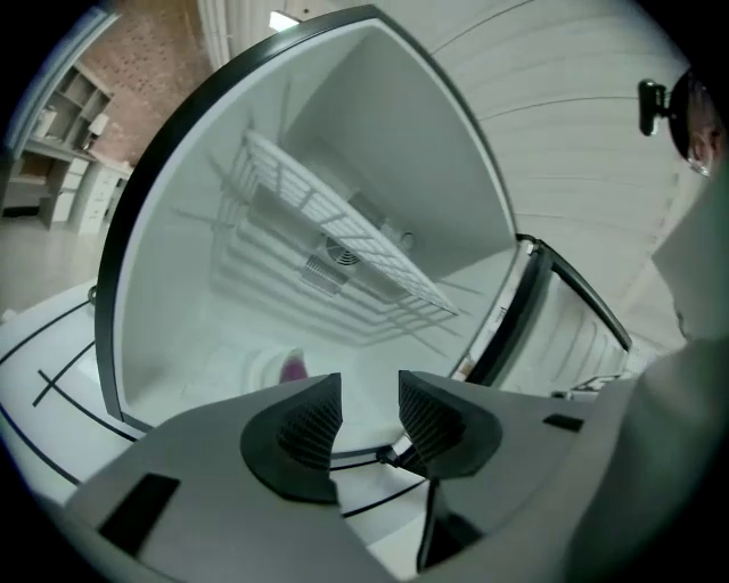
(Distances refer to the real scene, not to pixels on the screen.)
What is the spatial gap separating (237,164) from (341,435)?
346 millimetres

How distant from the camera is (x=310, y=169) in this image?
0.826 ft

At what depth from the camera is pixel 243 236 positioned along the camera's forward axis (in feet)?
0.784

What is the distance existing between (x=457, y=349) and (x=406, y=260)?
0.182 m

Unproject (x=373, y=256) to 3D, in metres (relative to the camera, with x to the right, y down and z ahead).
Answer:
(0.010, -0.050, 0.251)

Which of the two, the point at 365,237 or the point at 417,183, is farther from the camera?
the point at 417,183

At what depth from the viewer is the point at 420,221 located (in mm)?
341

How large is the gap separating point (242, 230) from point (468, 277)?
0.402 m

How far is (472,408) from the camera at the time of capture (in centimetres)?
4.2

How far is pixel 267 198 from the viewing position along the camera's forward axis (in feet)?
0.762

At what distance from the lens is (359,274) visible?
359mm

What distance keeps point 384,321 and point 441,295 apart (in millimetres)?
193

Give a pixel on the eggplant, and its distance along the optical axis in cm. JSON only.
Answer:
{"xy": [294, 368], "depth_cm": 24.1}

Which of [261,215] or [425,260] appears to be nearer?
[261,215]

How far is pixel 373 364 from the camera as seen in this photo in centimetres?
36.7

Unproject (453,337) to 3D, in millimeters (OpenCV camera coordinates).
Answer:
(148, 80, 269)

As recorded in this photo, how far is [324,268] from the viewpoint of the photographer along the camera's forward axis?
32.1 cm

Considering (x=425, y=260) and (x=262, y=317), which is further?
(x=425, y=260)
